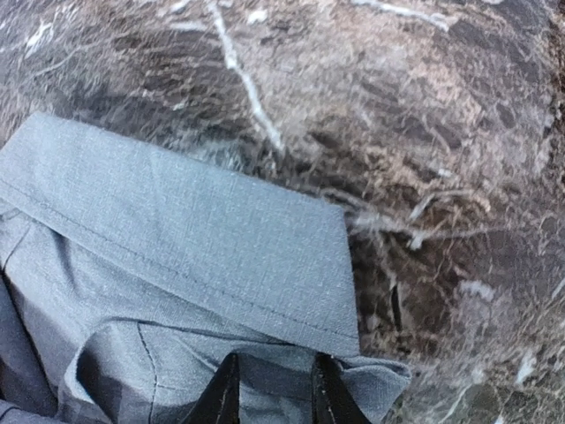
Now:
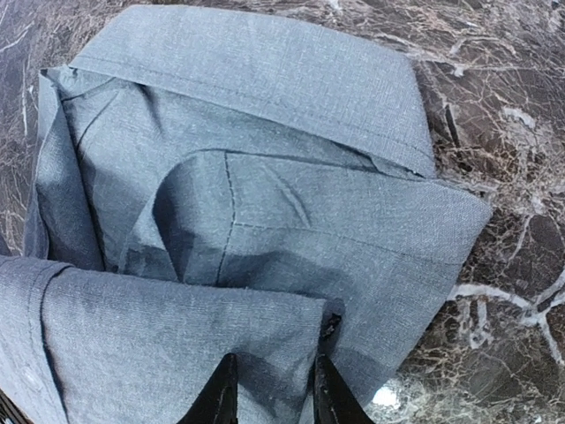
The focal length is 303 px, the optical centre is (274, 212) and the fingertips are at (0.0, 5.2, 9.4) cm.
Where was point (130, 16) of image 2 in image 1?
[33, 129]
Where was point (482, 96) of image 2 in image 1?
[438, 272]
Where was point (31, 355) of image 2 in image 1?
out of view
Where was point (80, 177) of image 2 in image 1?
[10, 302]
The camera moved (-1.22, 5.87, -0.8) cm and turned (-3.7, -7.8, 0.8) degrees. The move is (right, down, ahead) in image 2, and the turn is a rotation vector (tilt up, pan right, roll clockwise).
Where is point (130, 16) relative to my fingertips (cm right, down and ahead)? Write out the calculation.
Match in image 1: (33, 129)
Lens distortion: too large to triangulate
Depth by eye ≈ 11.3 cm
Right of the camera ≈ -6.9 cm
Down from the camera ≈ -9.4 cm
Offset = (right, down, depth) − fingertips = (-6.9, -9.4, 11.3) − (0.0, 5.2, 9.4) = (-6.9, -14.6, 1.9) cm
Between the fingers? no
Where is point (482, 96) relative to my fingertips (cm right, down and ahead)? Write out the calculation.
Match in image 1: (438, 272)
Lens distortion: too large to triangulate
Depth by eye ≈ 9.2 cm
Right of the camera ≈ 8.1 cm
Down from the camera ≈ -4.5 cm
Offset = (right, down, depth) − fingertips = (8.1, -4.5, 9.2) − (0.0, 5.2, 9.4) = (8.1, -9.7, -0.2) cm
Between the fingers? no
